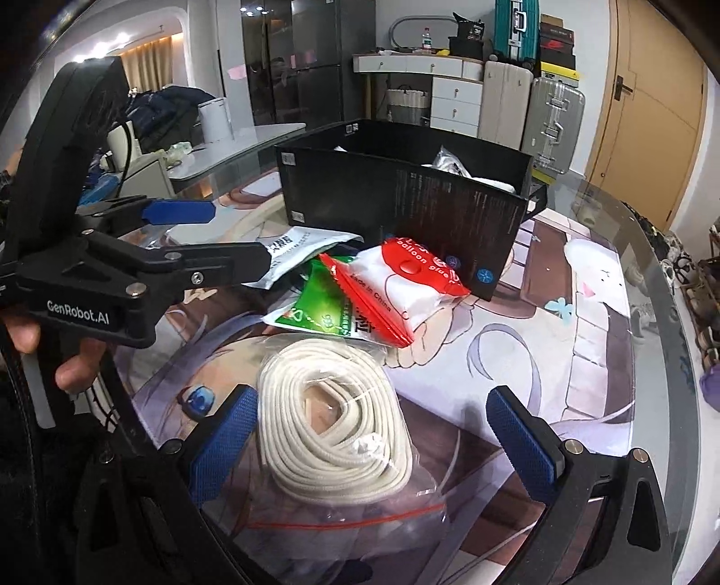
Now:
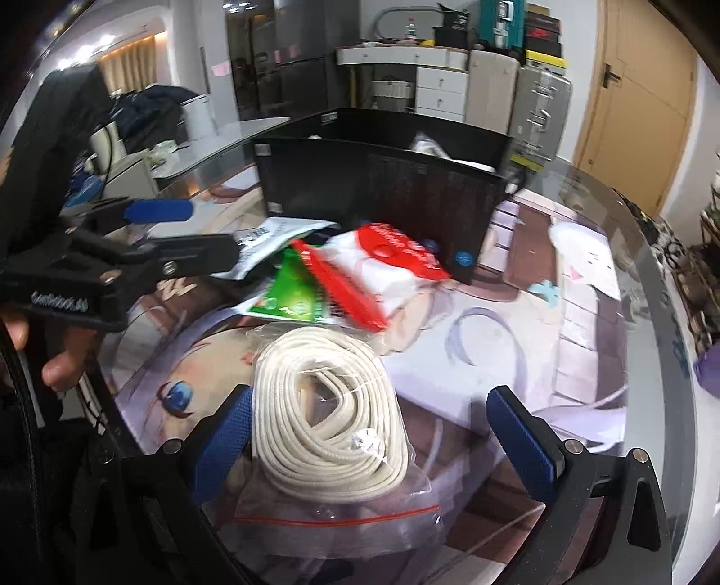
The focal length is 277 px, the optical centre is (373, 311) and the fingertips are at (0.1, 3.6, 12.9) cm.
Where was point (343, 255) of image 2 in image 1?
[370, 271]
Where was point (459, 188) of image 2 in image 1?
[482, 207]
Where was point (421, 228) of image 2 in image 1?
[444, 245]
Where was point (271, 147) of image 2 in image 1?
[295, 157]
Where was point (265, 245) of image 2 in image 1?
[291, 256]
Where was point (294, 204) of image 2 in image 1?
[317, 215]
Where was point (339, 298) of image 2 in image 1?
[366, 312]
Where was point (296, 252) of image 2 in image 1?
[323, 264]
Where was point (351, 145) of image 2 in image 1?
[377, 160]
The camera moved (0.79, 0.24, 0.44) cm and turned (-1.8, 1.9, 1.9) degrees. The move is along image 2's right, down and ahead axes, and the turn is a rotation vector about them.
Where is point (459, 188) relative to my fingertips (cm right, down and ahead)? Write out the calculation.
Same point in image 1: (482, 207)
Lens distortion: too large to triangulate
Depth by eye ~ 12.4 cm
Right of the camera ~ 4.3 cm
Down from the camera ~ -6.2 cm
Offset = (right, down, depth) - fingertips = (4.3, -6.2, 12.4) - (0.1, 3.6, 12.9) = (4.2, -9.8, -0.5) cm
Between the fingers? no
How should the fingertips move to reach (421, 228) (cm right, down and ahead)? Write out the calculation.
Same point in image 1: (444, 245)
Lens distortion: too large to triangulate
Depth by eye ~ 15.4 cm
Right of the camera ~ 2.8 cm
Down from the camera ~ -4.8 cm
Offset = (right, down, depth) - fingertips = (2.8, -4.8, 15.4) - (0.1, 3.6, 12.9) = (2.7, -8.4, 2.5) cm
Between the fingers? no
